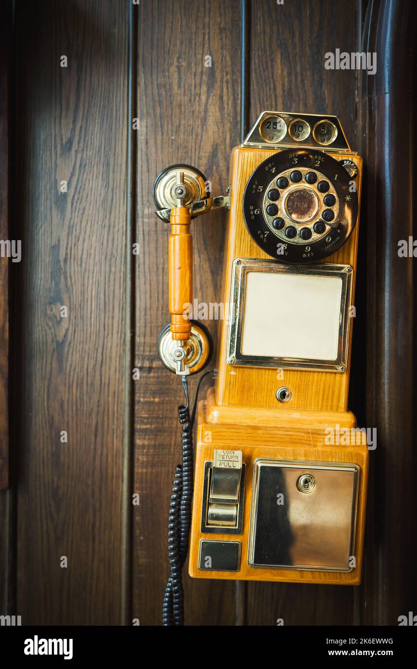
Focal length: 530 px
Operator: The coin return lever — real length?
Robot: Roughly 7.5 cm
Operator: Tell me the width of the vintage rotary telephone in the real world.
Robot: Roughly 18.7 cm
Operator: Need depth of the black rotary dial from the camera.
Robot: Roughly 52.8 cm
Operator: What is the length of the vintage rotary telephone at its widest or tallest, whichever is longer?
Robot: Roughly 47.1 cm
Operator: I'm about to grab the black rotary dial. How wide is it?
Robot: Roughly 11.4 cm
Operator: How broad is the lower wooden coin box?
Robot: Roughly 17.0 cm
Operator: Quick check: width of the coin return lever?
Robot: Roughly 2.9 cm
